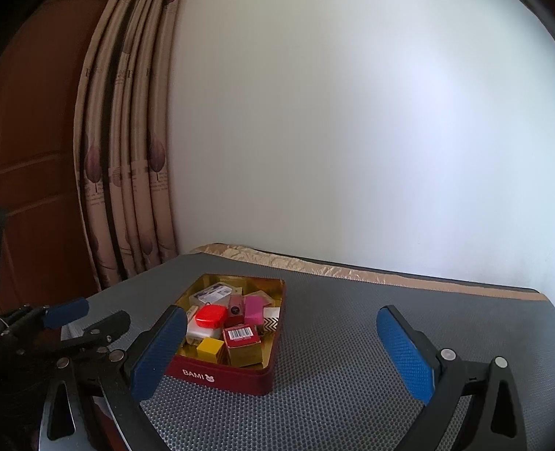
What's the z-distance of point column 359, row 349 from the camera? Answer: 0.282 m
Depth to point column 426, row 308, please. Answer: 0.365 m
Which is closer to where the photo was taken from, point column 417, row 294 or point column 412, row 232? Answer: point column 417, row 294
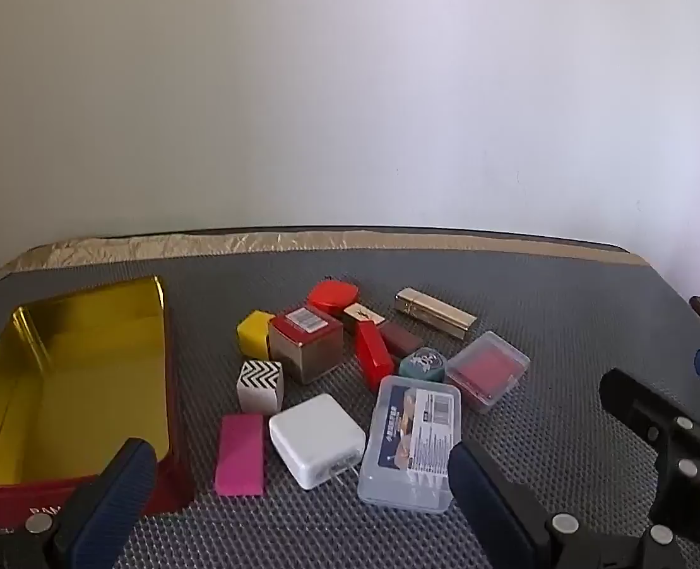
What's the z-distance of point column 352, row 35 from the camera? Answer: 0.418 m
Depth to point column 490, row 308, please. Answer: 0.388 m
Which is closer to where the photo was taken from, point column 376, row 206 or point column 182, row 138? Answer: point column 182, row 138
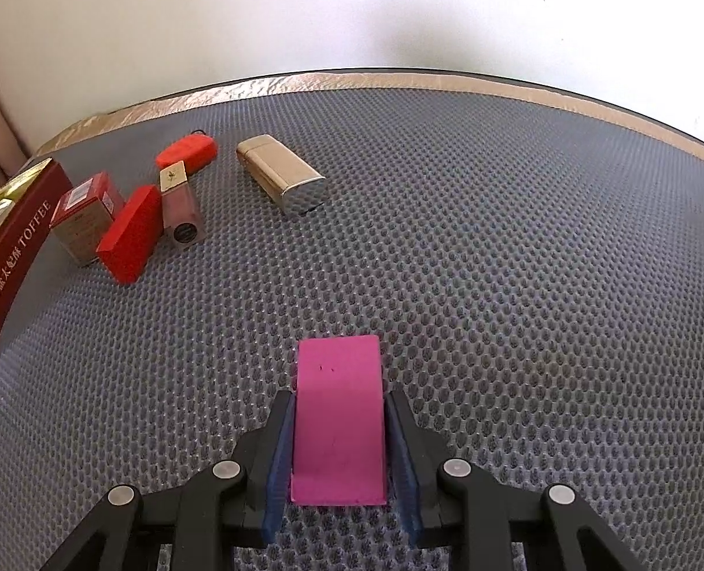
What's the z-distance of point column 428, row 369 from the camera? Answer: 0.147 m
Depth to point column 109, row 273, please. Answer: 0.202 m
Which is closer to where the photo was taken from, point column 92, row 153 or point column 391, row 322? Answer: point column 391, row 322
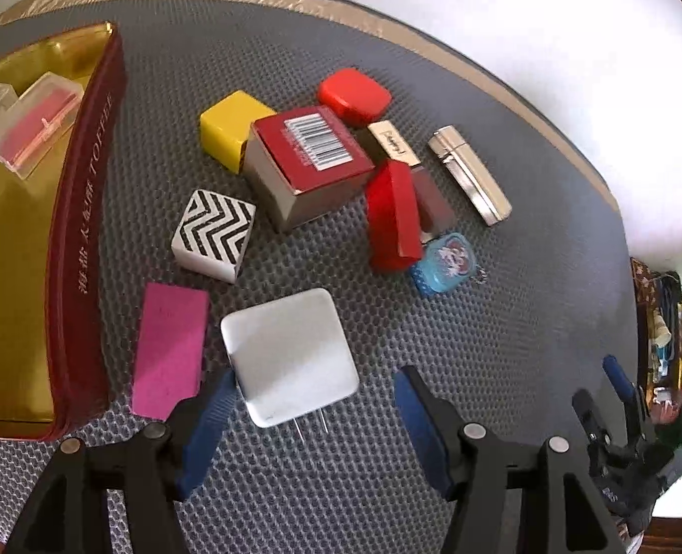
What's the z-distance of point column 542, row 128 from the camera? Answer: 0.360 m
Depth to point column 532, row 294, please. Answer: 0.254 m
Which is closer to where the photo was taken from, point column 511, row 436 or point column 295, row 455? Answer: point column 295, row 455
